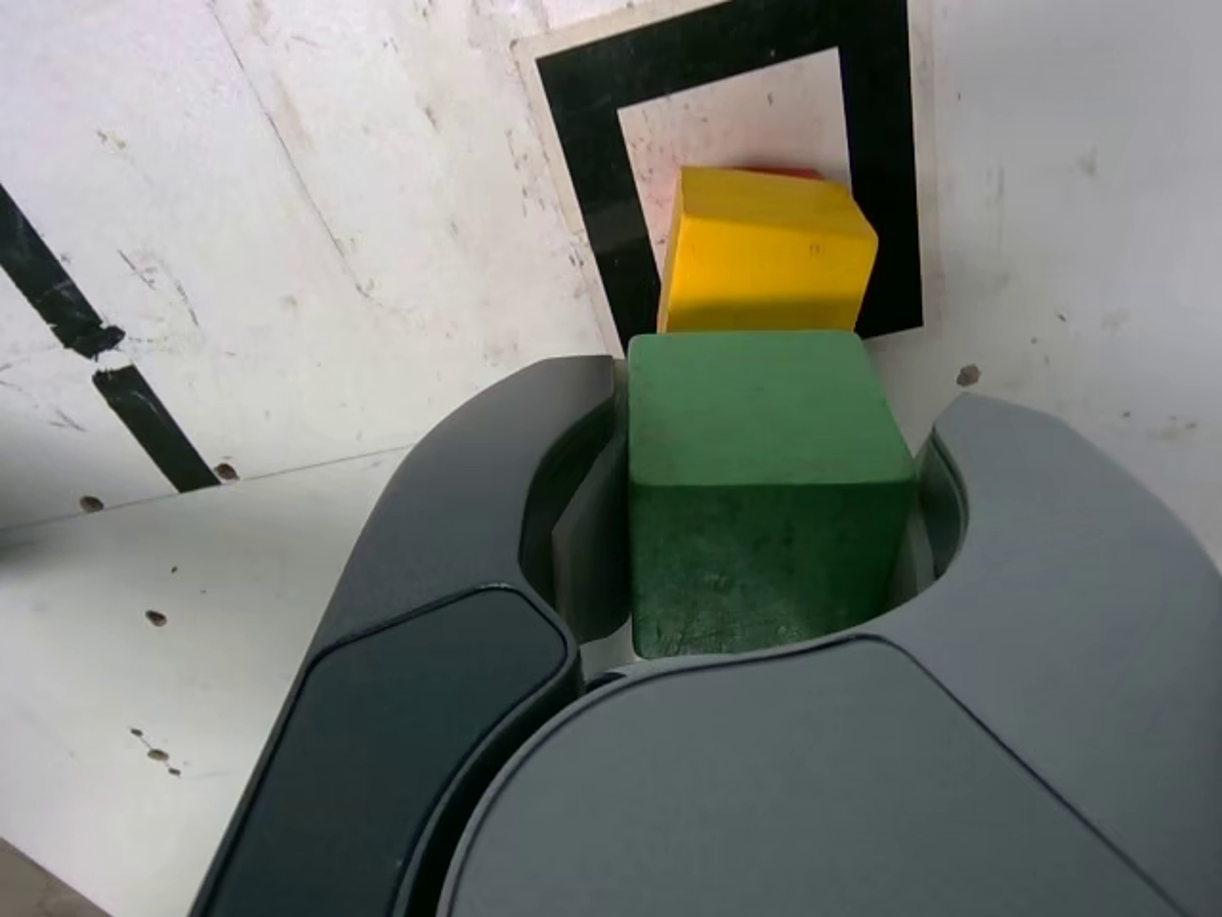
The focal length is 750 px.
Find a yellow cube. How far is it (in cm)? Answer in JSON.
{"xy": [764, 255], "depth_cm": 14.9}
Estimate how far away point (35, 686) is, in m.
0.378
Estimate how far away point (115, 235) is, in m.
0.236
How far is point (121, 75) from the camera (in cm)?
20.8
